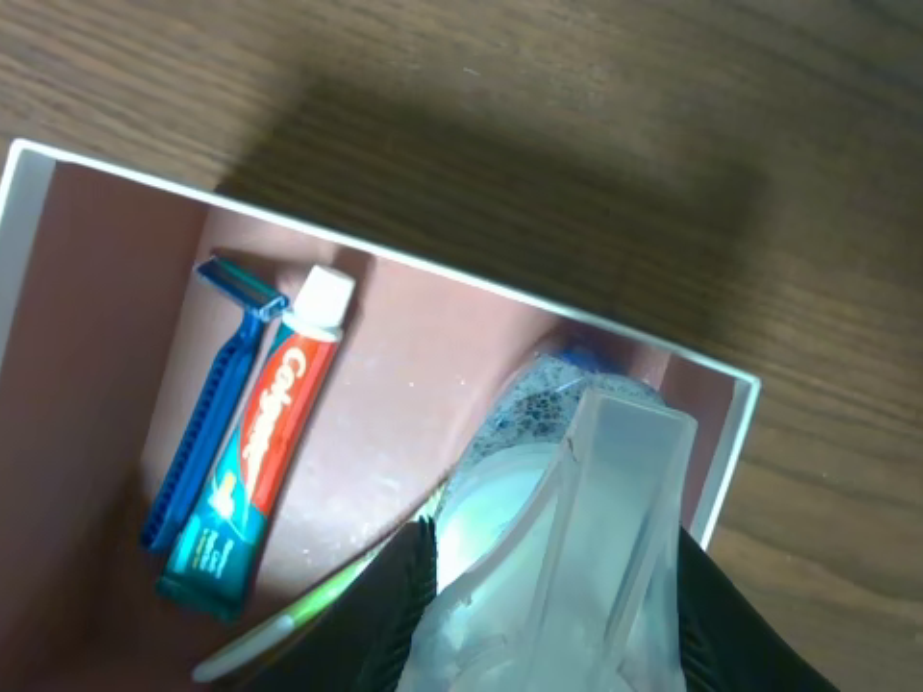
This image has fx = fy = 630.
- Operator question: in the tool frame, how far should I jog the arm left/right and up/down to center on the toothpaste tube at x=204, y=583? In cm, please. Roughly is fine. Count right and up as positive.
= -13, -11
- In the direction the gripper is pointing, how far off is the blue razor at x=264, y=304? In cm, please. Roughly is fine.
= 13
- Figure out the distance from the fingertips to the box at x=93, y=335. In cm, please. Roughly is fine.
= 17
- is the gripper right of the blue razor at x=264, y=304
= yes
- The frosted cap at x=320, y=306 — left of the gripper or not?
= yes
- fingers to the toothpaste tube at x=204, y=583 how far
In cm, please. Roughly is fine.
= 20
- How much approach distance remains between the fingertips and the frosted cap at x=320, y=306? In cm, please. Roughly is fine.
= 13
